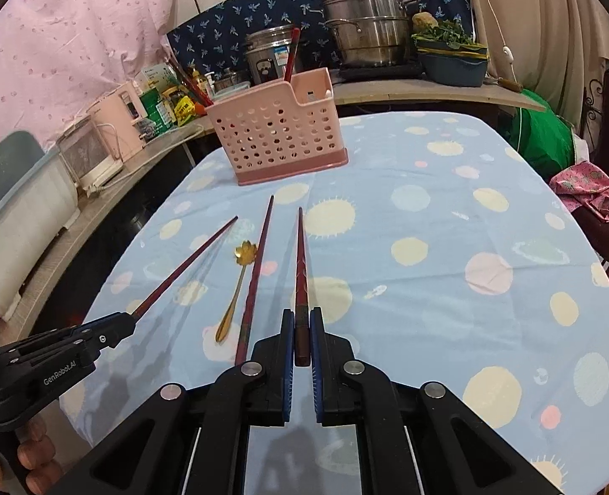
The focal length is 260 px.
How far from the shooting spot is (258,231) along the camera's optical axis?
31.3cm

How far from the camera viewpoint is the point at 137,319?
178 mm

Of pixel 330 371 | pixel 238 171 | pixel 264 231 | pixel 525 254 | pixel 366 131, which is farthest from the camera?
pixel 366 131

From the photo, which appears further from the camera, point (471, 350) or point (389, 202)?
point (389, 202)

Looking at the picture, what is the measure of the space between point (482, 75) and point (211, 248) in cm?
84.5

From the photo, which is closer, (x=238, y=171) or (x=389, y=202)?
(x=389, y=202)

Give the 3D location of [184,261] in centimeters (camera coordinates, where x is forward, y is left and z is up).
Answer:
(31.1, 15.6, -1.8)

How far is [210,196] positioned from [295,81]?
0.237 m

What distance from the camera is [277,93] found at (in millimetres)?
303

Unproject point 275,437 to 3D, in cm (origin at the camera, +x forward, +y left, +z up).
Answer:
(14.4, 2.0, -13.0)

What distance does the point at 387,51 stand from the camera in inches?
24.40

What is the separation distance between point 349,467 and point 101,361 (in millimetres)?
294

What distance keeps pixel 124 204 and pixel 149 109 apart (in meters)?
0.385

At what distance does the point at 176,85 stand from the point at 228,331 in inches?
52.92

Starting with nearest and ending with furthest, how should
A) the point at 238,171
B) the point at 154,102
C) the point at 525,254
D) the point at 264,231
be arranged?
the point at 525,254
the point at 264,231
the point at 238,171
the point at 154,102

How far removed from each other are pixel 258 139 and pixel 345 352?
0.343 metres

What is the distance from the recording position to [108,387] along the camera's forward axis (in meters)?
0.194

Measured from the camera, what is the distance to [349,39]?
61.7 centimetres

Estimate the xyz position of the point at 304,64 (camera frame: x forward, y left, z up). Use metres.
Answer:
(0.810, -0.002, 0.694)

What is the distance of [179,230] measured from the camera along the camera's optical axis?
14.56 inches

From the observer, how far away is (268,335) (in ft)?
0.679

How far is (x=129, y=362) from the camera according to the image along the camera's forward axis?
8.46 inches

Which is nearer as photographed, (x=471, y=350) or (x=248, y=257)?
(x=471, y=350)
